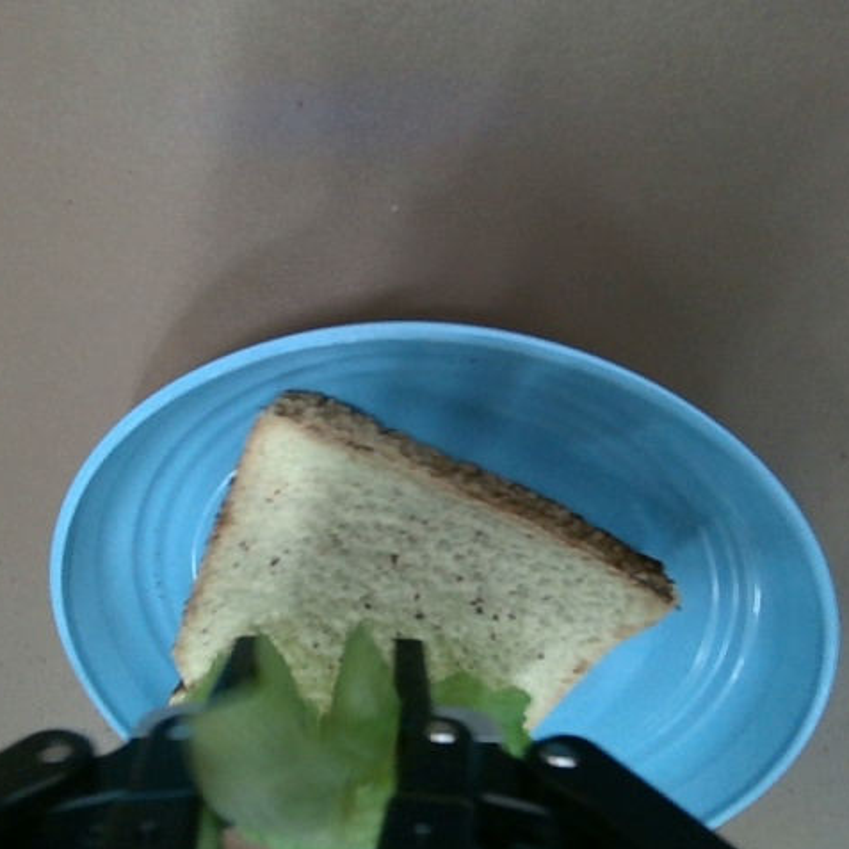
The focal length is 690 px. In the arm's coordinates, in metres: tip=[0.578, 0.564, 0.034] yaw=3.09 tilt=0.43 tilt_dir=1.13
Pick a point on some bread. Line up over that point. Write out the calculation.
Bread: at (347, 524)
Where the gripper would land: (346, 630)
Offset right in the image ≈ 0.000 m
Offset up in the image ≈ 0.031 m
Image right, in the arm's axes = (cos(yaw), sin(yaw)) = (cos(3.09), sin(3.09)) = (-0.999, 0.052)
Image up, in the arm's axes = (-sin(yaw), cos(yaw)) = (-0.052, -0.999)
Move = offset right × image right + offset up × image up = 0.000 × (-0.999, 0.052) + 0.031 × (-0.052, -0.999) = (-0.002, -0.031) m
New position = tip + move = (0.578, 0.564) + (-0.002, -0.031) = (0.576, 0.533) m
Distance to move = √((-0.002)² + (-0.031)²) = 0.031 m
Lined up already (within 0.02 m)? 0.031 ≥ 0.02, so no
